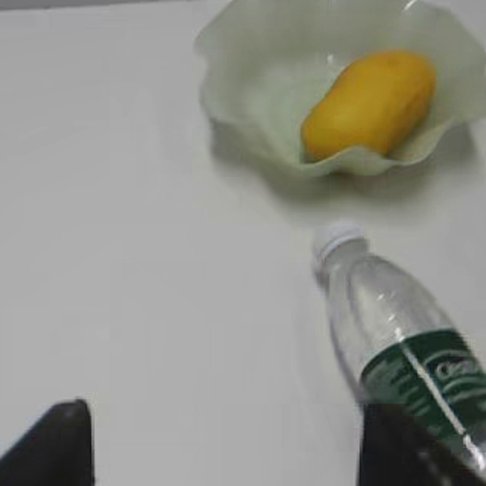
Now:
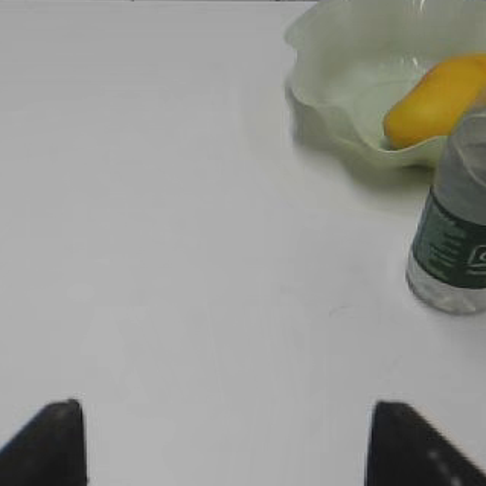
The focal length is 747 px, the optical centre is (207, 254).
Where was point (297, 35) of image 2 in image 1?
[207, 45]
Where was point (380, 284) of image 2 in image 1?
[305, 303]
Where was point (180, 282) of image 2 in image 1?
[103, 321]
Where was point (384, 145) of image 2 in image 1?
[302, 157]
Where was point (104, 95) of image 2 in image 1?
[14, 118]
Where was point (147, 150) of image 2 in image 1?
[61, 176]
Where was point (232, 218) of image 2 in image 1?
[153, 245]
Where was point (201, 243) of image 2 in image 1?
[123, 275]
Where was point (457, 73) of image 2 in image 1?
[370, 76]
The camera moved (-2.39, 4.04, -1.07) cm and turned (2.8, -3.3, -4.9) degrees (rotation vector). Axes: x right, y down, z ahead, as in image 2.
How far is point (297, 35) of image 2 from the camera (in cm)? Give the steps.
In image 1: (207, 45)
Lens distortion: small
Without the rotation = (207, 45) rotated by (-2.8, 3.3, 4.9) degrees = (266, 86)
Disparity in y = 86 - 35 = 51 px
Pixels from centre = 86 - 254 = -168 px
Depth = (focal length * move down - pixels from centre * move ahead) / disparity = (747 * 4.04 - (-168) * (-1.07)) / 51 = (3017.88 - 179.76) / 51 = 2838.12 / 51 = 55.6 cm
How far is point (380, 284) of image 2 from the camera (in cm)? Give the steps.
In image 1: (305, 303)
Lens distortion: small
Without the rotation = (305, 303) rotated by (-2.8, 3.3, 4.9) degrees = (343, 351)
Disparity in y = 351 - 284 = 67 px
Pixels from centre = 351 - 254 = 97 px
Depth = (focal length * move down - pixels from centre * move ahead) / disparity = (747 * 4.04 - 97 * (-1.07)) / 67 = (3017.88 - (-103.79)) / 67 = 3121.67 / 67 = 46.6 cm
